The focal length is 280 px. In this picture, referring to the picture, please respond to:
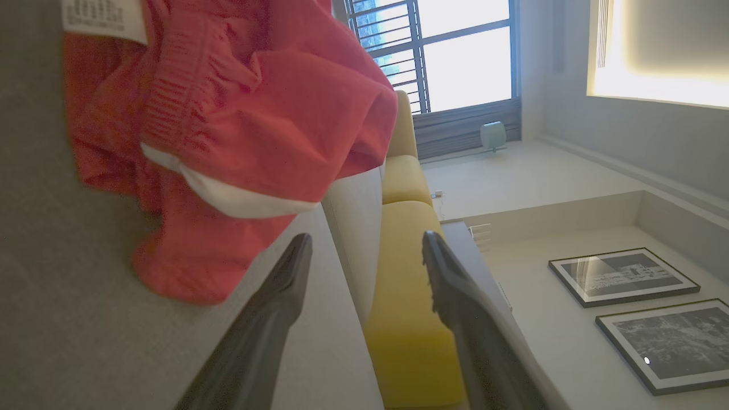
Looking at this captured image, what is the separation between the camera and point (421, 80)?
314.7 centimetres

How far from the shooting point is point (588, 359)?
1149 mm

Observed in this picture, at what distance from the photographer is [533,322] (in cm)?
136.3

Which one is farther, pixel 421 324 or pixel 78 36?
pixel 421 324

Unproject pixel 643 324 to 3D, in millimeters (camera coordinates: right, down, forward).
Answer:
(1312, 600, 1220)

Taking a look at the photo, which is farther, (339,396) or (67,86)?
(339,396)

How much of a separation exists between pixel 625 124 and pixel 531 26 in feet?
4.35

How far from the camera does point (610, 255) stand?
5.405 feet

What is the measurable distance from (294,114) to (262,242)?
0.08 meters

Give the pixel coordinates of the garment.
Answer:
(228, 114)

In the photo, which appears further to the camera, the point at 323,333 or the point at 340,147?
the point at 323,333

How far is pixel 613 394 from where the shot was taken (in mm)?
1010

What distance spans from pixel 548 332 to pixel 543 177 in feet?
4.39

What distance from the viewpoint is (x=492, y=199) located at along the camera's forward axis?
2.03 metres

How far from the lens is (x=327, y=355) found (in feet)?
1.10

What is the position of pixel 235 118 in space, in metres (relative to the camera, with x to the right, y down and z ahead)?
(-0.060, -0.037, 0.133)

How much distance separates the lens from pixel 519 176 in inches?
90.68

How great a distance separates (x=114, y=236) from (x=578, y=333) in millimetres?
1721
